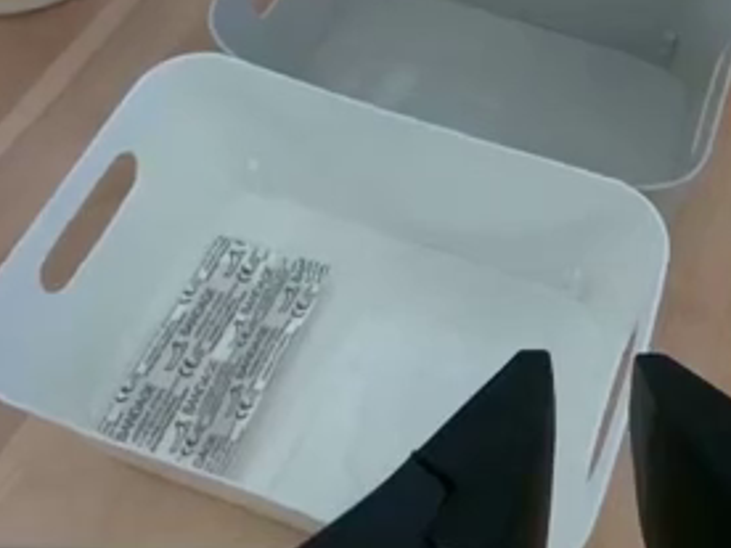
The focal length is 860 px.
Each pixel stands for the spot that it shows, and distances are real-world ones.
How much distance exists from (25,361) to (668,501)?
0.25m

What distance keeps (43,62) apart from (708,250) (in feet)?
1.06

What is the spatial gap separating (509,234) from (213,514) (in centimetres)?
15.0

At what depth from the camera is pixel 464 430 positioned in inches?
3.16

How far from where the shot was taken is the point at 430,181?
32.2cm

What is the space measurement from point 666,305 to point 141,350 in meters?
0.21

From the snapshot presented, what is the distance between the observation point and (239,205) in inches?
14.85

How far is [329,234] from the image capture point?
36.9cm

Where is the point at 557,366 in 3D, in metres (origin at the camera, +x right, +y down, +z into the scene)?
(0.076, 0.037, 0.334)

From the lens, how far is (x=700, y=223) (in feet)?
1.20

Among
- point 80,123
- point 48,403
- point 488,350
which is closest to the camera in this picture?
point 48,403

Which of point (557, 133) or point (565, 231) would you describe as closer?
point (565, 231)

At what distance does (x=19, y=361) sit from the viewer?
0.965 ft

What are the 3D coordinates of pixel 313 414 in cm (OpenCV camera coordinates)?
(-1.8, 5.3, 33.4)

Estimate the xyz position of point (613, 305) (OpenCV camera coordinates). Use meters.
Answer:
(0.096, 0.012, 0.323)

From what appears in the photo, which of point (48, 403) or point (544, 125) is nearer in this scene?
point (48, 403)

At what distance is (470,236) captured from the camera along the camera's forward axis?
0.34 meters

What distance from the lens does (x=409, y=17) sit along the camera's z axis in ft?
1.40

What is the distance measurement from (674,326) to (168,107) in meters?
0.22

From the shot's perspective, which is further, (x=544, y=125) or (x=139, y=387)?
(x=544, y=125)

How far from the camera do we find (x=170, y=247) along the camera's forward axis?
1.185 feet

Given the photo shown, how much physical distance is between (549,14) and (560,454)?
21.6cm

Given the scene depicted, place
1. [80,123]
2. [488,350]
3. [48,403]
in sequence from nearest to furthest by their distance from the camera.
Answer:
[48,403]
[488,350]
[80,123]
